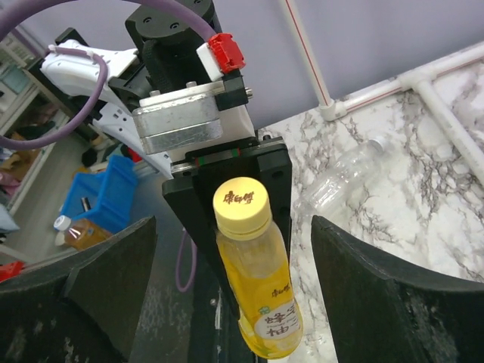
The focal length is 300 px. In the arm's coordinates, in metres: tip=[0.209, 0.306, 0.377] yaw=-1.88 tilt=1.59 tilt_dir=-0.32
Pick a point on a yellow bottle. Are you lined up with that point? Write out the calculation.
Yellow bottle: at (249, 237)
Where the gripper would land if it went straight down: (234, 224)
Error right in the image ~ 0.003 m
Error up in the image ~ -0.002 m
Image right, in the arm's axes = (cos(yaw), sin(yaw)) = (cos(-1.88), sin(-1.88)) = (-0.304, -0.953)
Image up, in the arm's axes = (-sin(yaw), cos(yaw)) = (0.953, -0.304)
Move = error right * image right + error up * image up = 0.003 * (-0.304, -0.953) + (-0.002) * (0.953, -0.304) = (-0.003, -0.002) m
Goal = tip + move = (0.209, 0.306) + (-0.003, -0.002) = (0.206, 0.304) m
Distance to move = sqrt((-0.003)**2 + (-0.002)**2) = 0.004 m
Lined up (within 0.02 m)? 0.004 < 0.02, so yes
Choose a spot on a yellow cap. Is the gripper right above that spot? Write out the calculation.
Yellow cap: at (240, 200)
Where the gripper would land if it went straight down: (234, 224)
Error right in the image ~ 0.005 m
Error up in the image ~ 0.010 m
Image right, in the arm's axes = (cos(yaw), sin(yaw)) = (cos(-1.88), sin(-1.88)) = (-0.304, -0.953)
Image up, in the arm's axes = (-sin(yaw), cos(yaw)) = (0.953, -0.304)
Move = error right * image right + error up * image up = 0.005 * (-0.304, -0.953) + 0.010 * (0.953, -0.304) = (0.008, -0.008) m
Goal = tip + move = (0.209, 0.306) + (0.008, -0.008) = (0.217, 0.298) m
Distance to move = sqrt(0.008**2 + (-0.008)**2) = 0.011 m
Lined up (within 0.02 m)? 0.011 < 0.02, so yes
